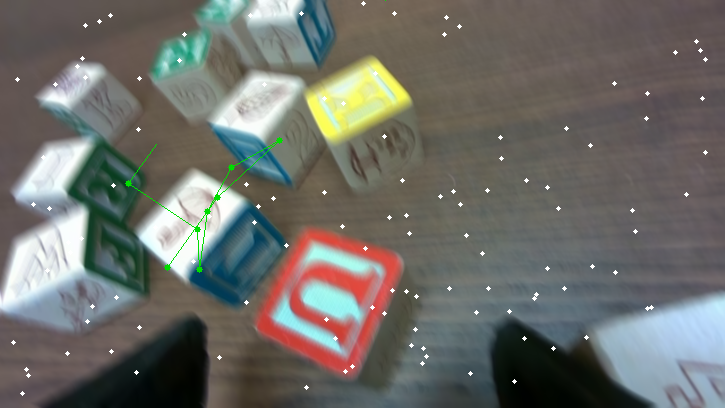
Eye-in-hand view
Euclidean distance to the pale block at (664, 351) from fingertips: 0.06 m
